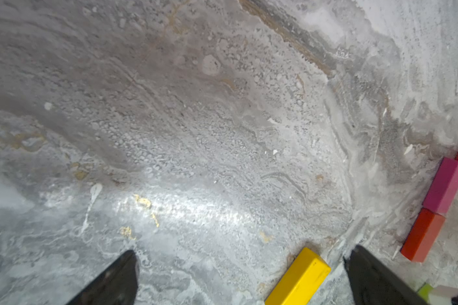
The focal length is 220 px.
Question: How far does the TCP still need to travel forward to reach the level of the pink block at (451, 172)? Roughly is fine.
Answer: 14 centimeters

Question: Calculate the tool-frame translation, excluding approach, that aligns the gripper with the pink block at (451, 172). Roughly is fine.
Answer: right 23 centimeters, down 6 centimeters

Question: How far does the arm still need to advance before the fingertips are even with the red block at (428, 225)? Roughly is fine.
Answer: 12 centimeters

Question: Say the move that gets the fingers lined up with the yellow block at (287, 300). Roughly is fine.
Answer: right 4 centimeters, down 11 centimeters

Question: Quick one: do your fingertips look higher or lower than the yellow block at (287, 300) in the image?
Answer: higher

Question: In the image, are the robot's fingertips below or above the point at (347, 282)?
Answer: above

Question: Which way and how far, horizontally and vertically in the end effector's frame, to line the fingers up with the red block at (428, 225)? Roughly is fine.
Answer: right 22 centimeters, down 12 centimeters

